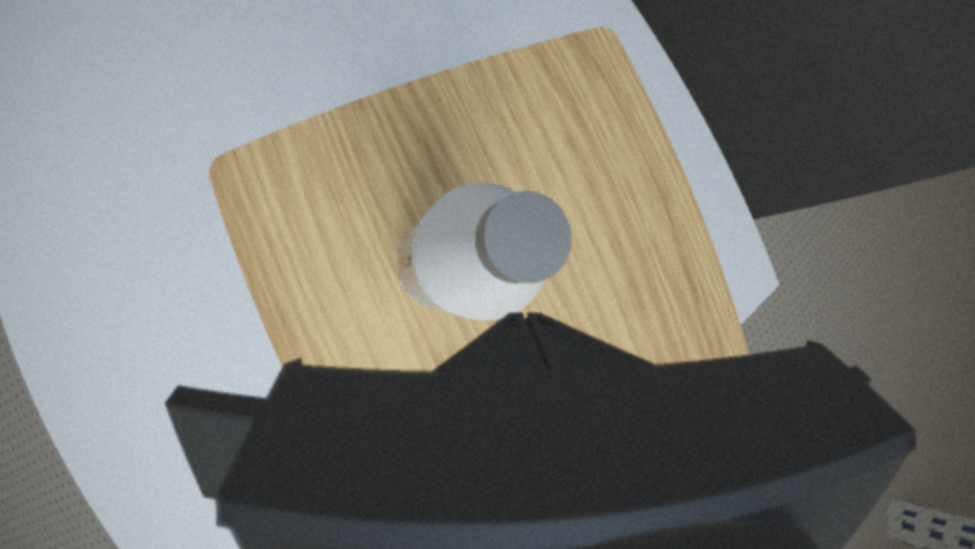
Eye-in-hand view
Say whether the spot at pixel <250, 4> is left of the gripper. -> yes
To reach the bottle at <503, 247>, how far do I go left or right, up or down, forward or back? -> left 1 millimeter; up 5 millimeters; forward 40 millimeters
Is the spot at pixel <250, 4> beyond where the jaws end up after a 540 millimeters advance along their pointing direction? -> no
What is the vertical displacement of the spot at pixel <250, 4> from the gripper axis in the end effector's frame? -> up 124 millimeters
